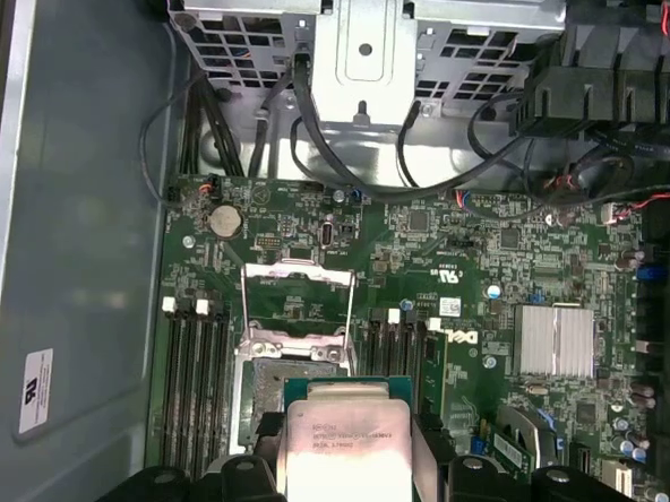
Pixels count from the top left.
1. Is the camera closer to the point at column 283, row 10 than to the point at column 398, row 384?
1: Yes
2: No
2
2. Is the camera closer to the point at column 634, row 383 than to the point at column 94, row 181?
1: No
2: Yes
1
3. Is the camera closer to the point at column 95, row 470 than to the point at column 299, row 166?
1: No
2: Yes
2
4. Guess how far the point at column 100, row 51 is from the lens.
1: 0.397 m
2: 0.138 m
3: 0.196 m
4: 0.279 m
3
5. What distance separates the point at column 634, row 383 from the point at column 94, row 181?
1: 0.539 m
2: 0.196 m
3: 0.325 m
3
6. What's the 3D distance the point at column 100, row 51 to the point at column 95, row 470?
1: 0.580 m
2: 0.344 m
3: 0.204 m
3
